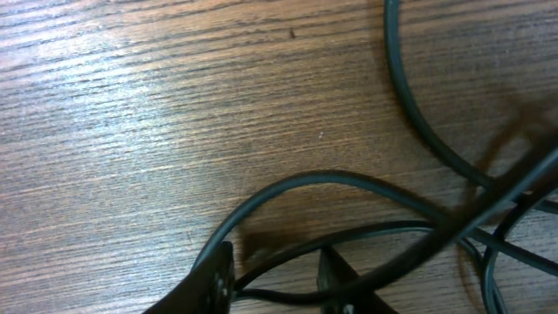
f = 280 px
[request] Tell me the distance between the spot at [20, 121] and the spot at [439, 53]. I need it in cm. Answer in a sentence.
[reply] A straight line from the spot at [20, 121] to the spot at [439, 53] would be 14.0 centimetres long.
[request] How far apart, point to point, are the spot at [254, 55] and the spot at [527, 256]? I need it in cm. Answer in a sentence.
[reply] Going straight from the spot at [254, 55] to the spot at [527, 256] covers 12.0 centimetres.
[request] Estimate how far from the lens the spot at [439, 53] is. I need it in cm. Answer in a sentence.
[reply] From the viewpoint of this photo, the spot at [439, 53] is 9.1 centimetres away.
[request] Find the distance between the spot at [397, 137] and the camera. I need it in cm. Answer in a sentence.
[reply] Relative to the camera, the spot at [397, 137] sits at a depth of 9.6 centimetres.
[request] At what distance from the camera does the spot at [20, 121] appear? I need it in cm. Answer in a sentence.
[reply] The range from the camera to the spot at [20, 121] is 9.4 centimetres.
